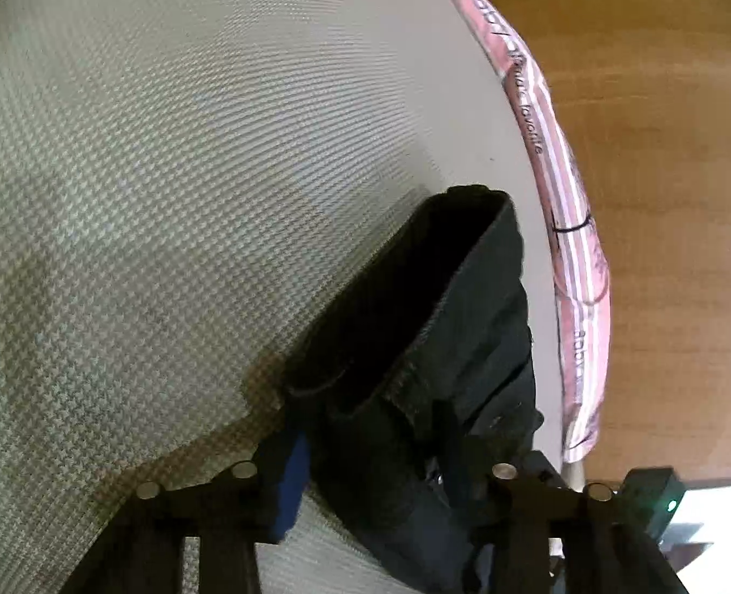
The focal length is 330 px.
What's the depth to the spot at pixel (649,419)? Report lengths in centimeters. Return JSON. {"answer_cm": 67.0}
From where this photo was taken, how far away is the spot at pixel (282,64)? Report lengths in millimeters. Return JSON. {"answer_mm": 112}
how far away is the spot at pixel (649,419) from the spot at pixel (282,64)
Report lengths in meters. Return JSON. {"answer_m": 1.131}
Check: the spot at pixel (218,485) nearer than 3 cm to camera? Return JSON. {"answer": false}
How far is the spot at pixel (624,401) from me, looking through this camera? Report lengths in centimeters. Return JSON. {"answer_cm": 70.1}
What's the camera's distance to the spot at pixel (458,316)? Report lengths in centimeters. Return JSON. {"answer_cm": 12.0}
